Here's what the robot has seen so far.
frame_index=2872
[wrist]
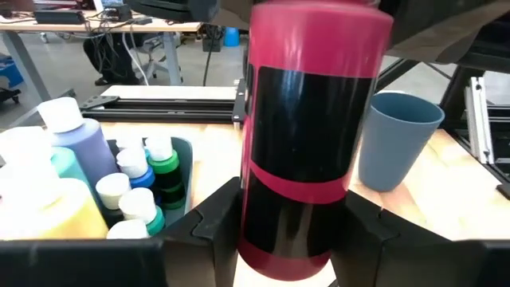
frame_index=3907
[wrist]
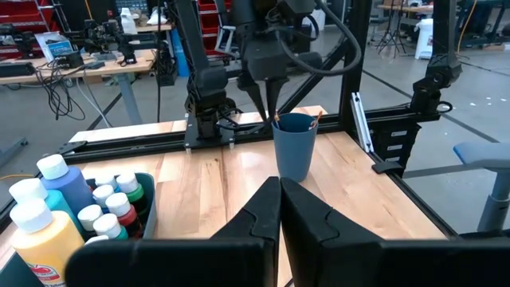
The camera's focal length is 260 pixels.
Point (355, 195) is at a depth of 48.1 cm.
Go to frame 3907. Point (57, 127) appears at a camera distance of 271.9 cm.
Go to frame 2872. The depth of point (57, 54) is 343.7 cm.
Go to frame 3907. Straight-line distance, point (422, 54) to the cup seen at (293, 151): 478.4 cm.
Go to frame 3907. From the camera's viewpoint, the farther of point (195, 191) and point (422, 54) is point (422, 54).
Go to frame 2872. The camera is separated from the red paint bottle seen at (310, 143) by 6.7 cm.
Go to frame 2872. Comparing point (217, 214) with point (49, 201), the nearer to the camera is point (217, 214).
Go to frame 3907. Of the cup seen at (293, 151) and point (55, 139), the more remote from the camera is point (55, 139).
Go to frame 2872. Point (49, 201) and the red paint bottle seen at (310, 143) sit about 16.7 cm from each other.
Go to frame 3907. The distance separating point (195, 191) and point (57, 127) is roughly 299.2 cm.
